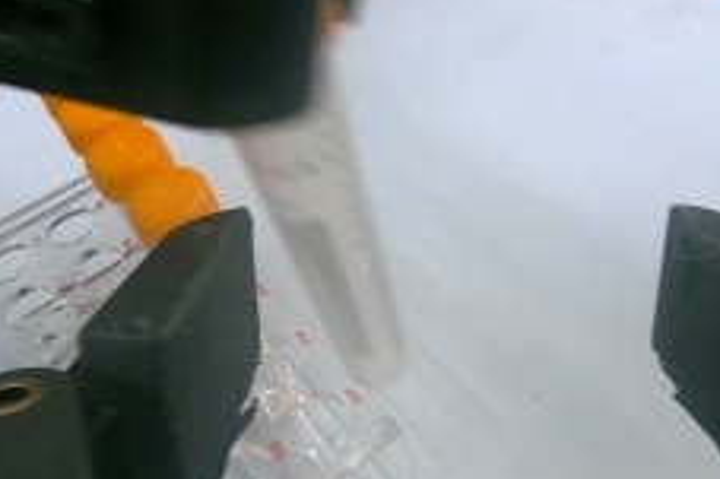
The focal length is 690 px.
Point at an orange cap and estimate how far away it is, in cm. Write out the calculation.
Position in the image: (172, 198)
Edges: (131, 221), (203, 181)
Apparent size = √((203 − 131)² + (221 − 181)²) = 82 px
True size ≈ 2.0 cm
Depth = focal length × true size / apparent size = 690 × 2.0 / 82 = 16.8 cm
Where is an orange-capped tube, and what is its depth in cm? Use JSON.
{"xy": [80, 128], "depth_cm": 17.0}
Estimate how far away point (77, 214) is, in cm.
24.3
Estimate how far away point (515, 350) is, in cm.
27.0
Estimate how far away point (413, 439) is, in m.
0.25
